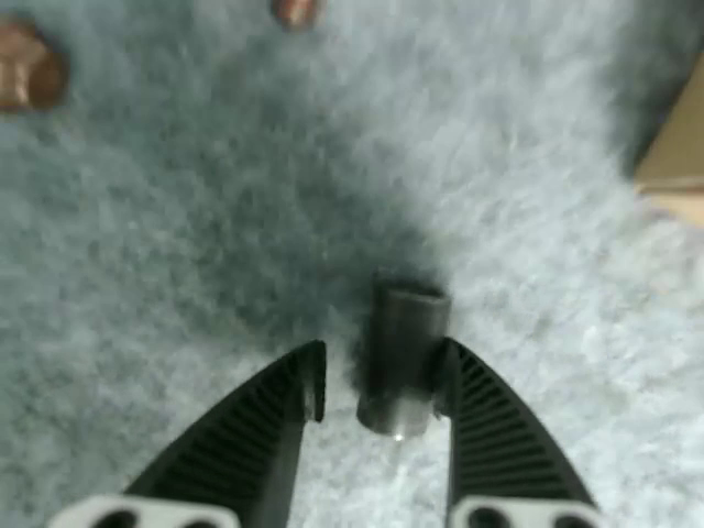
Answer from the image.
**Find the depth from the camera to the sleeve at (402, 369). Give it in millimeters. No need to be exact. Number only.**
116

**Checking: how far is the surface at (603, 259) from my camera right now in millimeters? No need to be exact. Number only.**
126

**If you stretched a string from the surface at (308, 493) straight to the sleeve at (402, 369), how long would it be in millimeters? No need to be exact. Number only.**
45

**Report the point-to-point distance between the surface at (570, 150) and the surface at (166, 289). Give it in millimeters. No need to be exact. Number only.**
105

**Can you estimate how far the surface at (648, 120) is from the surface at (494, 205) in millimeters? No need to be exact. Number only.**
43

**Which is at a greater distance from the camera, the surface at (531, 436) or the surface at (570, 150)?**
surface at (570, 150)

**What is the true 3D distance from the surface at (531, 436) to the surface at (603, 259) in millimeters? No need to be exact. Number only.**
57

